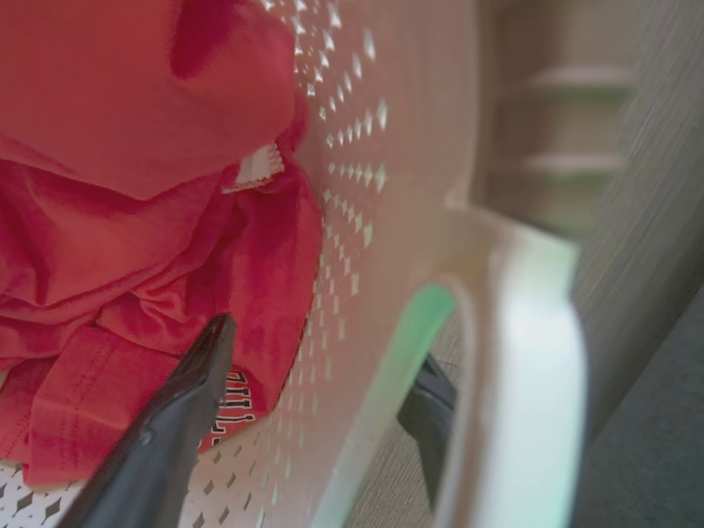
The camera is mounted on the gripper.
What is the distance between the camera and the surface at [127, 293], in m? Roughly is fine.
In camera coordinates, the surface at [127, 293] has a depth of 0.14 m.
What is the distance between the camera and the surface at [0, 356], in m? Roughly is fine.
In camera coordinates, the surface at [0, 356] has a depth of 0.13 m.
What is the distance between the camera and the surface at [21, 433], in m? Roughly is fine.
In camera coordinates, the surface at [21, 433] has a depth of 0.13 m.
